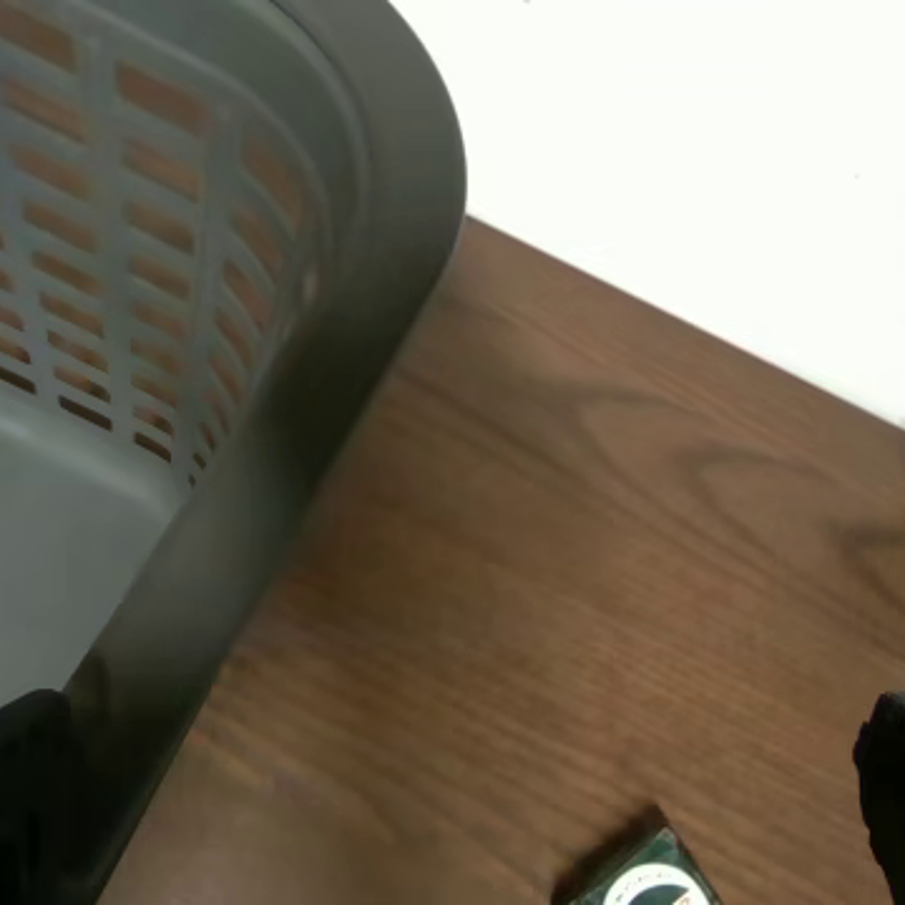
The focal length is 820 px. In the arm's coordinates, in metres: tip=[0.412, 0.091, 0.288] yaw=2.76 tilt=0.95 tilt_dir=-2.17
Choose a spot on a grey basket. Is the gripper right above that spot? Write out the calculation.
Grey basket: pixel (54, 230)
Going straight down, the gripper lands at: (256, 826)
Gap right in the image ≈ -0.093 m
Gap up in the image ≈ 0.163 m
Image right, in the arm's axes = (cos(yaw), sin(yaw)) = (cos(2.76), sin(2.76)) = (-0.928, 0.372)
Image up, in the arm's axes = (-sin(yaw), cos(yaw)) = (-0.372, -0.928)
Move = gap right × image right + gap up × image up = -0.093 × (-0.928, 0.372) + 0.163 × (-0.372, -0.928) = (0.026, -0.186) m
Goal = tip + move = (0.412, 0.091) + (0.026, -0.186) = (0.438, -0.095) m
Distance to move = √(0.026² + (-0.186)²) = 0.188 m
Lined up (within 0.02 m)? 0.188 ≥ 0.02, so no
